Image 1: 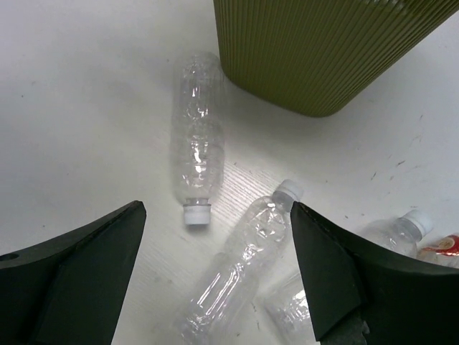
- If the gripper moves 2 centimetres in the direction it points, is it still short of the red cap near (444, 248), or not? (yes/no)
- yes
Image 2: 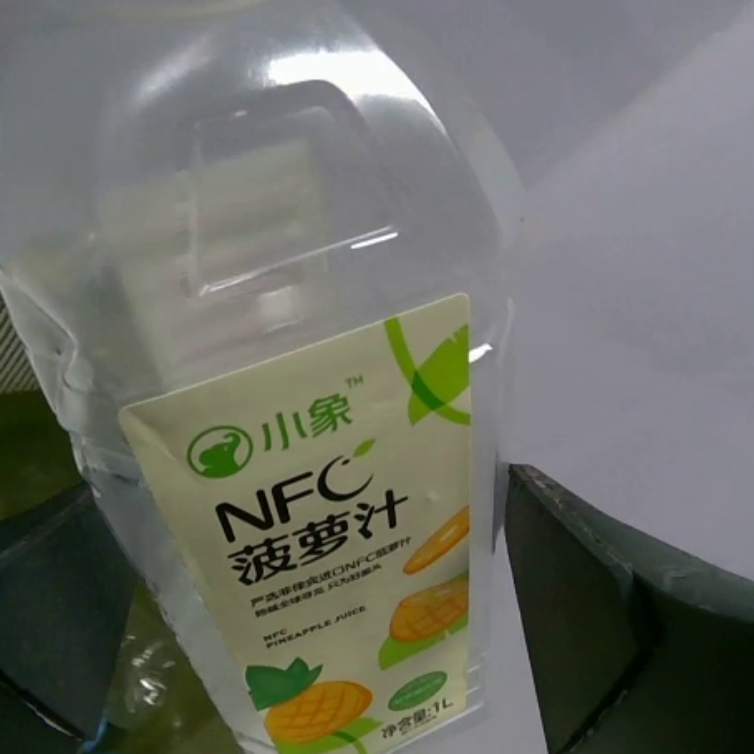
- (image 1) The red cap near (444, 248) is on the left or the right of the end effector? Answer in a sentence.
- With respect to the fingers, the red cap near (444, 248) is located on the right.
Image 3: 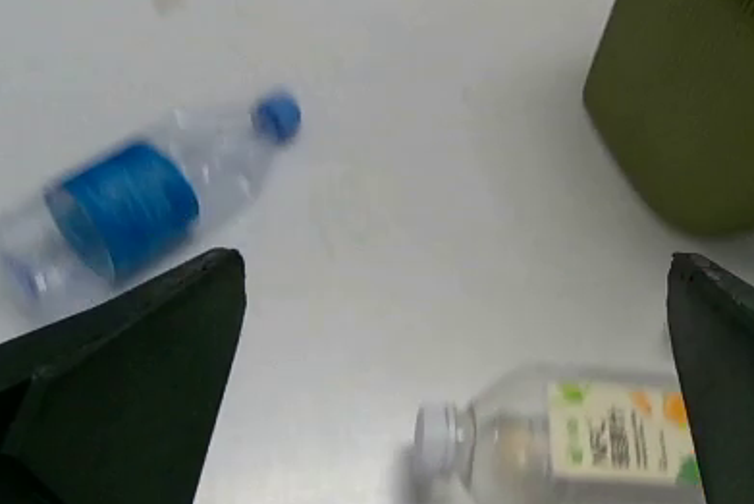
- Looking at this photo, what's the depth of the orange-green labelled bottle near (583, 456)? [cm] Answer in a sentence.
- The depth at the orange-green labelled bottle near (583, 456) is 39.3 centimetres.
